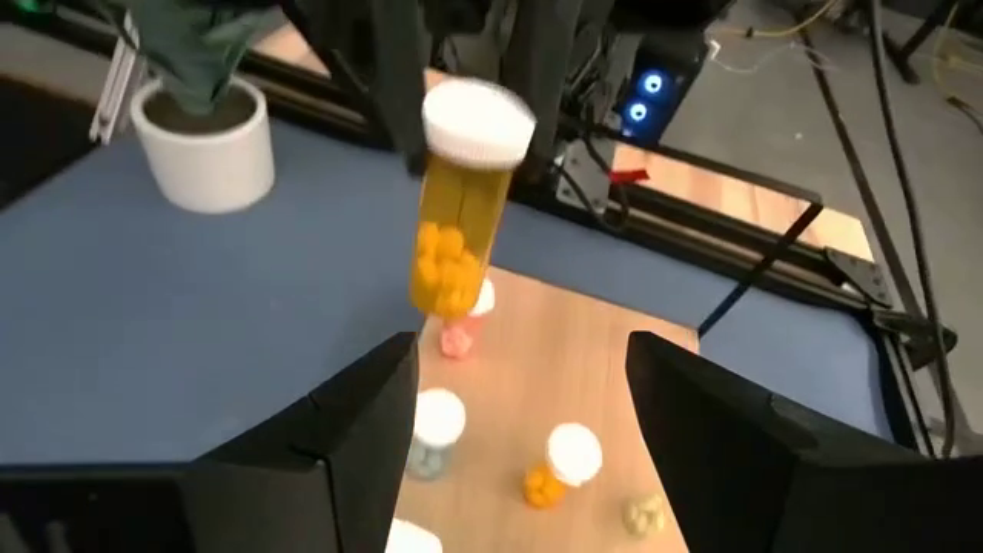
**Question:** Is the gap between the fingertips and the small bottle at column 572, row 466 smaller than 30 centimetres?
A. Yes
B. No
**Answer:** A.

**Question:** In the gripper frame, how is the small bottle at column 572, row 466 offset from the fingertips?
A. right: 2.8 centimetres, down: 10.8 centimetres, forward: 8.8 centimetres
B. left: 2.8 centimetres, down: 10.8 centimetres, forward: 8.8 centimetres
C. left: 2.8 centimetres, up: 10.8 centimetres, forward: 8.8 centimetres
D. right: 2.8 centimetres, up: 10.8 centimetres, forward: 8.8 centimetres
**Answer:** A.

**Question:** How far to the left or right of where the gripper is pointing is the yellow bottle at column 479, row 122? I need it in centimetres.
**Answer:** left: 1.2 centimetres

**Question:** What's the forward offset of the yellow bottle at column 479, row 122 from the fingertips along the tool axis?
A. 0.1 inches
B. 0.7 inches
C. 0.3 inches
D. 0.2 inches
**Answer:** B.

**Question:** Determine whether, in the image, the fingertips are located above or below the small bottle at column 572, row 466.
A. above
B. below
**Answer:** A.

